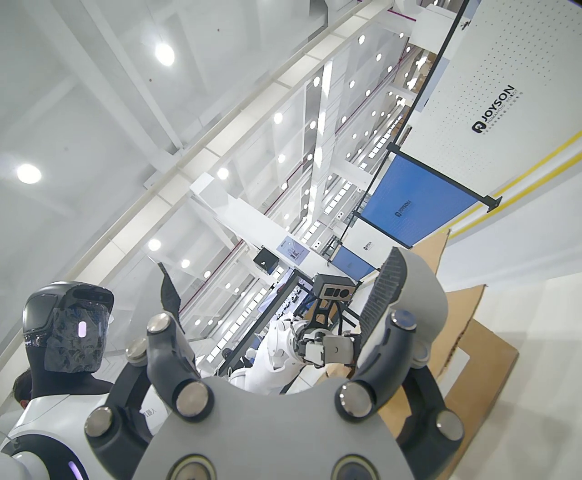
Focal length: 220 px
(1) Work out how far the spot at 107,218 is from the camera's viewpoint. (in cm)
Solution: 339.5
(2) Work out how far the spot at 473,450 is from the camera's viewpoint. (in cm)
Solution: 26.8
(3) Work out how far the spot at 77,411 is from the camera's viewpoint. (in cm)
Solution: 39.3
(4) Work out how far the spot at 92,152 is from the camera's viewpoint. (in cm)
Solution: 269.1
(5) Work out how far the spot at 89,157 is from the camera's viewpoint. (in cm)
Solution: 269.9
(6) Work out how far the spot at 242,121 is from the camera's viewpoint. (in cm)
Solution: 367.9
